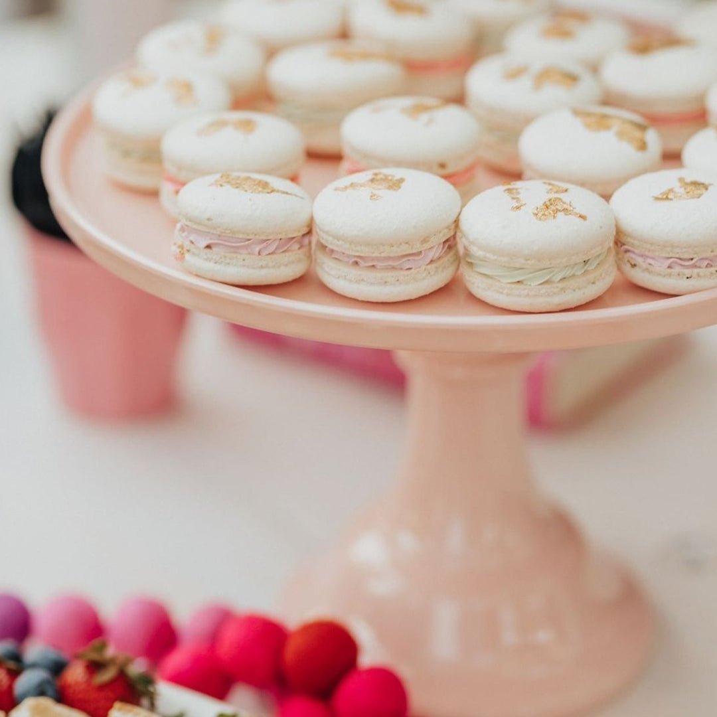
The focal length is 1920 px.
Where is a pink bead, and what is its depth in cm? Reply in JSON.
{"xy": [196, 670], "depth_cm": 61.6}
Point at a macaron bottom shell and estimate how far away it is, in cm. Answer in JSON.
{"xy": [542, 292], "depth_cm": 53.8}
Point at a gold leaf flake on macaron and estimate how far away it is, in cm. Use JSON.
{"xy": [249, 185], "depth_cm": 55.8}
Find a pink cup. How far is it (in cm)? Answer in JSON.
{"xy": [103, 334], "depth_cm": 78.9}
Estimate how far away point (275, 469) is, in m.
0.778
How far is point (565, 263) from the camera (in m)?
0.537
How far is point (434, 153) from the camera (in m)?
0.585
